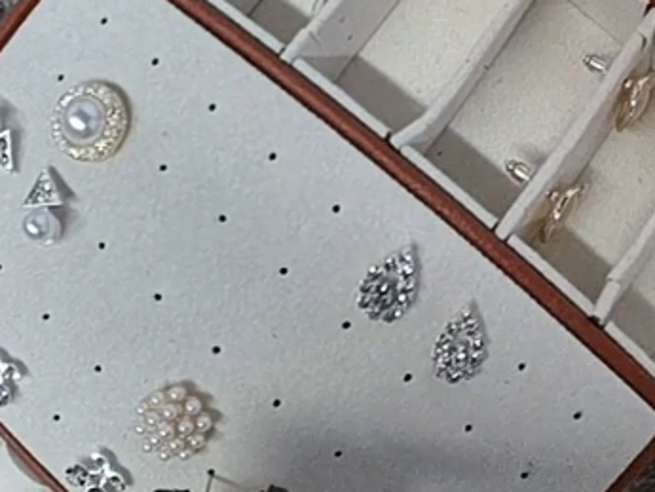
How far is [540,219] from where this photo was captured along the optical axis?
0.118 meters

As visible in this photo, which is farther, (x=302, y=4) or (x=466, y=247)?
(x=302, y=4)

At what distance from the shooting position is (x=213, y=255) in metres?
0.114

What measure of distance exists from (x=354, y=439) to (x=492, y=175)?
0.058 meters

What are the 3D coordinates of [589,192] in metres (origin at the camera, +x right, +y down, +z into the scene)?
(0.055, -0.010, 0.128)

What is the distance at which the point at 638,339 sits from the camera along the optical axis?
12.8 cm

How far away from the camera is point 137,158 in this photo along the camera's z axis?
11.5cm

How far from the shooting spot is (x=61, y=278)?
116mm

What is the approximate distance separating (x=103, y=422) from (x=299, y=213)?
54mm

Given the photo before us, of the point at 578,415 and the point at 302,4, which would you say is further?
the point at 302,4

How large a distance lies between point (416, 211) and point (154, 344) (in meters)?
0.052

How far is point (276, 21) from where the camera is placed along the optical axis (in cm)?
13.2

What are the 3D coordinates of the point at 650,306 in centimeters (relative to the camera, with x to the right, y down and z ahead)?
(6.9, 1.4, 12.8)

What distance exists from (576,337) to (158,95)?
88 millimetres

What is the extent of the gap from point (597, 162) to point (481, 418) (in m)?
0.057

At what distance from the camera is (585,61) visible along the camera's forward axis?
11.7 centimetres

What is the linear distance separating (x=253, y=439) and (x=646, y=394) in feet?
0.238

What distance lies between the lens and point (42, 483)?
117mm

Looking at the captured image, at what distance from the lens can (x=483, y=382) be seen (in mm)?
112

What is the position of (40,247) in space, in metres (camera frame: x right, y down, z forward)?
(-0.055, 0.001, 0.116)
